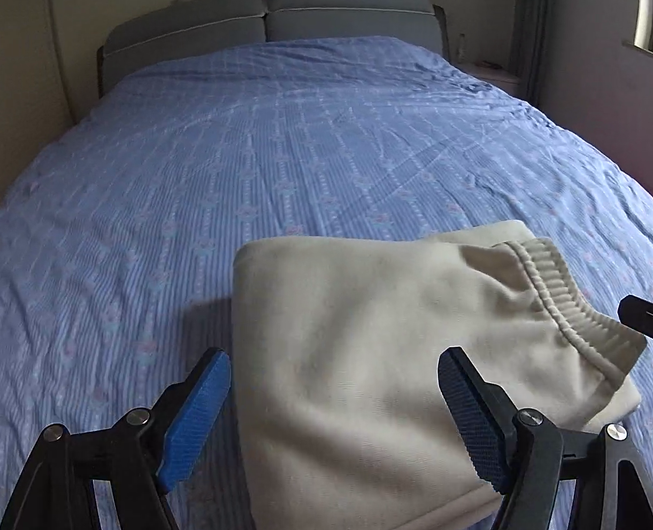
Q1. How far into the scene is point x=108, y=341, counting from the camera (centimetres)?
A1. 26.6

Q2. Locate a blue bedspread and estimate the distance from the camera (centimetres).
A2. x=231, y=160, 49.2 centimeters

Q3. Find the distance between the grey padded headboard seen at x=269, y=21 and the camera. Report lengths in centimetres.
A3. 124.8

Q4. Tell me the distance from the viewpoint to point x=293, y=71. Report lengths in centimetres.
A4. 95.8

